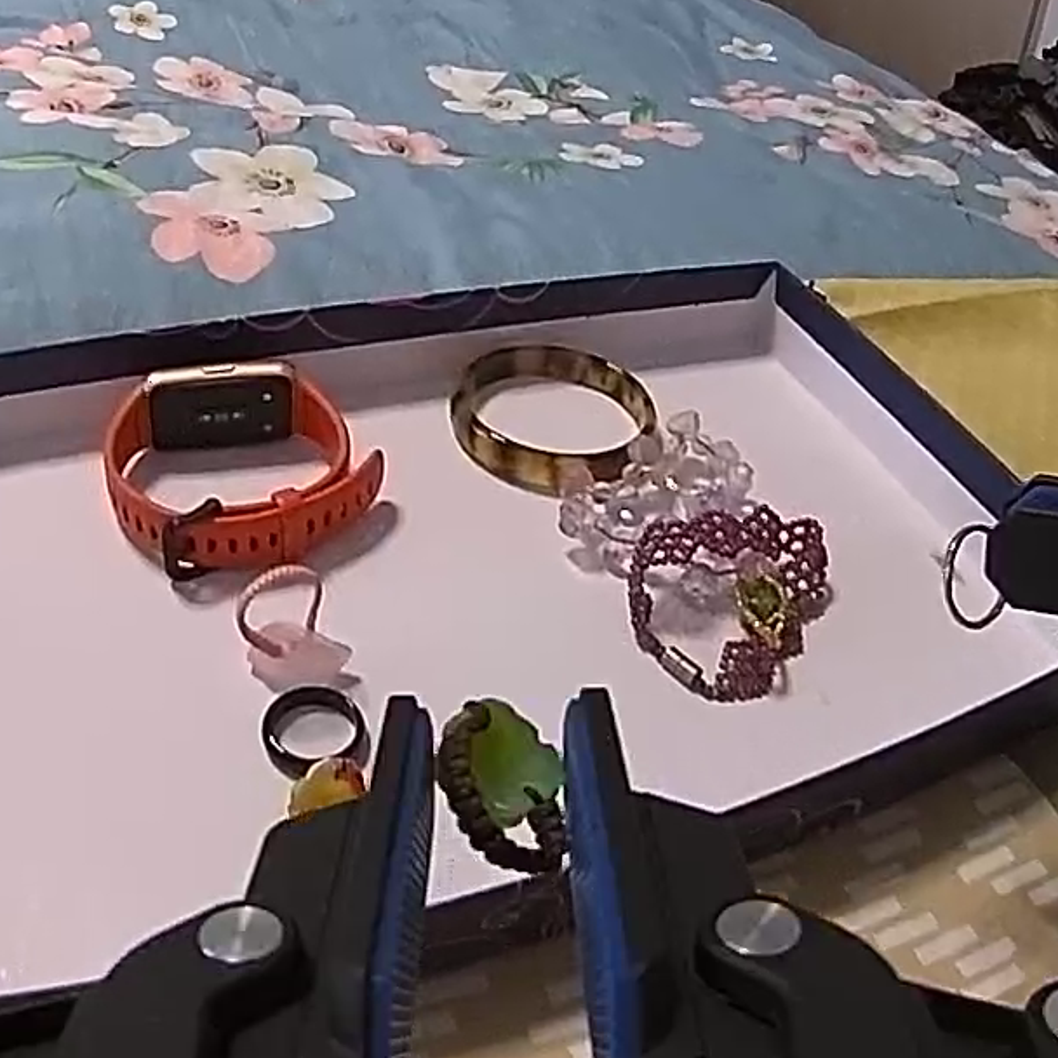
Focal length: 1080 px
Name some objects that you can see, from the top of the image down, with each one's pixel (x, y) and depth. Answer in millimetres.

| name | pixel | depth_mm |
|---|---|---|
| orange smartwatch | [254, 402] | 292 |
| brown bangle | [522, 467] | 299 |
| dark red beaded bracelet | [778, 568] | 272 |
| pink hair tie | [294, 655] | 233 |
| green beaded ring | [495, 773] | 126 |

